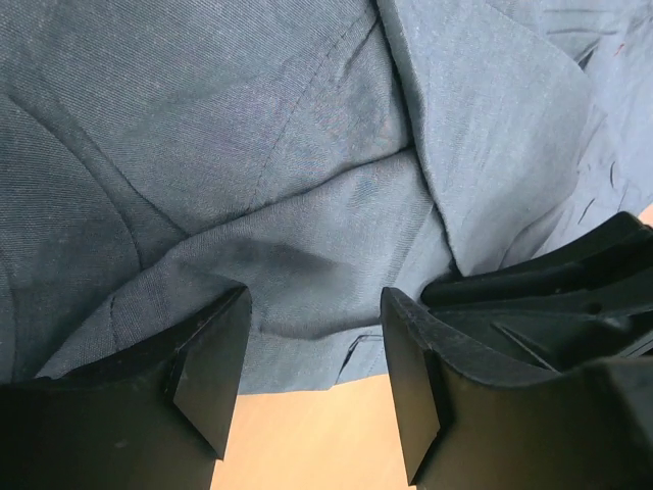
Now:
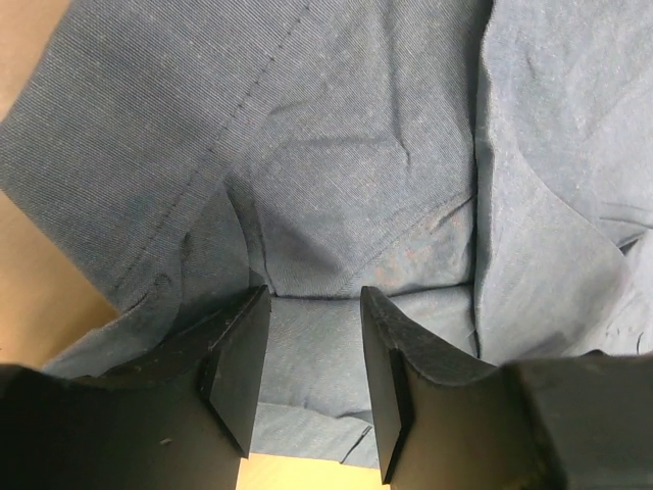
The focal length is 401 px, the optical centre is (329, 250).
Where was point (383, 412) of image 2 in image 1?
on the gripper
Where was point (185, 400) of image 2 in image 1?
on the gripper
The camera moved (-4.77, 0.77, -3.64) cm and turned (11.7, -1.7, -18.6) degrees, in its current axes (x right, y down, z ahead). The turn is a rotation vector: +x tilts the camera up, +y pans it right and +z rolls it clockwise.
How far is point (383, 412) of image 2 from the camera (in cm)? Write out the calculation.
Match in image 1: it moves with the camera, so can't triangulate
Depth ≈ 9.3 cm
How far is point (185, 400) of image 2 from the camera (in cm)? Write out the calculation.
Match in image 1: it moves with the camera, so can't triangulate
Depth ≈ 6.7 cm
